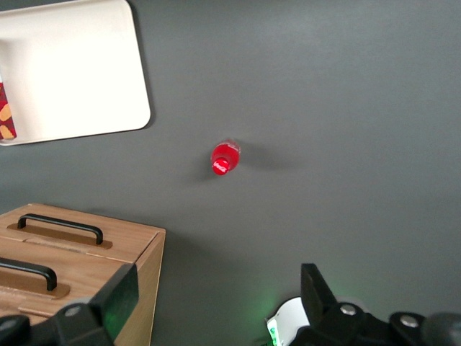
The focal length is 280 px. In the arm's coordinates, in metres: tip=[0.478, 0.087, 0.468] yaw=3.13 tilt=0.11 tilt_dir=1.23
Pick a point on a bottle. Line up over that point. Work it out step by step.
Bottle: pixel (226, 153)
Going straight down, the gripper lands at: (235, 158)
Gap right in the image ≈ -0.015 m
Gap up in the image ≈ 0.012 m
Image right, in the arm's axes = (cos(yaw), sin(yaw)) = (cos(3.13), sin(3.13)) = (-1.000, 0.012)
Image up, in the arm's axes = (-sin(yaw), cos(yaw)) = (-0.012, -1.000)
Move = gap right × image right + gap up × image up = -0.015 × (-1.000, 0.012) + 0.012 × (-0.012, -1.000) = (0.015, -0.012) m
New position = tip + move = (0.478, 0.087) + (0.015, -0.012) = (0.493, 0.075) m
Distance to move = √(0.015² + (-0.012)²) = 0.019 m
Lined up before the move (within 0.02 m)? 0.019 < 0.02, so yes
